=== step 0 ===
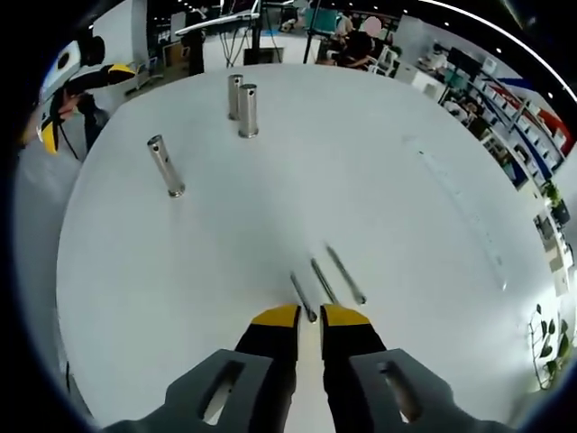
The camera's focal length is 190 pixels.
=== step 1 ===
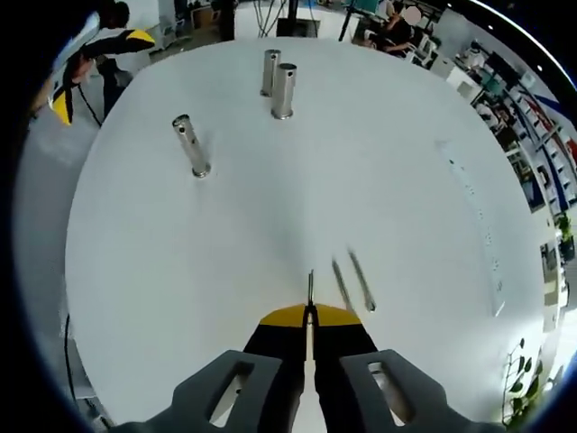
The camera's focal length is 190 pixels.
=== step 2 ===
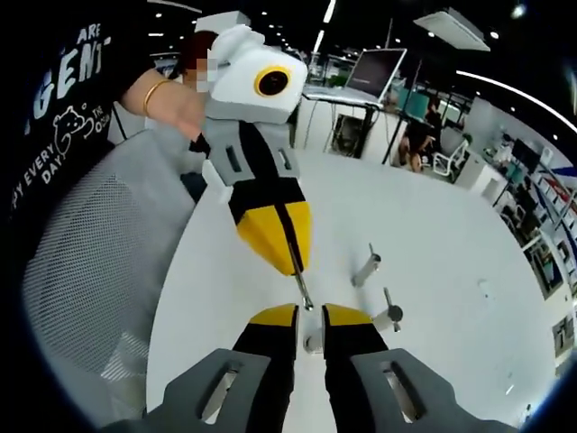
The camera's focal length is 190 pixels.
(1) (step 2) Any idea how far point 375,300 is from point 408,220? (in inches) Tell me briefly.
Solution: roughly 8.8 in
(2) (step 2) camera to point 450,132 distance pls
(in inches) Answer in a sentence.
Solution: That's 63.3 in.
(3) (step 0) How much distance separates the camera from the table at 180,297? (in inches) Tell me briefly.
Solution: 4.5 in from the camera.
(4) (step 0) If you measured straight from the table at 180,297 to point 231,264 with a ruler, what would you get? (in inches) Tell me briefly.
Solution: Estimated: 1.9 in.
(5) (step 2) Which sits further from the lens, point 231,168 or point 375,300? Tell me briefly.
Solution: point 375,300
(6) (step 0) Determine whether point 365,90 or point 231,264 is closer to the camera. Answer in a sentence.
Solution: The nearer one is point 231,264.
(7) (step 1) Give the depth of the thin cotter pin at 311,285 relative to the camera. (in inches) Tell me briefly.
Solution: Maybe 5.5 in.
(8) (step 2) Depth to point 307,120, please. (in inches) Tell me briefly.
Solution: Estimated at 69.9 in.
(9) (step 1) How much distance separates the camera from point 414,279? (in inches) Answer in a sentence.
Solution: It's 6.1 in away.
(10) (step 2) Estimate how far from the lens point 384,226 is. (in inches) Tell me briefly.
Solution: About 13.7 in.
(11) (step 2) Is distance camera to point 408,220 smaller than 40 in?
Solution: yes
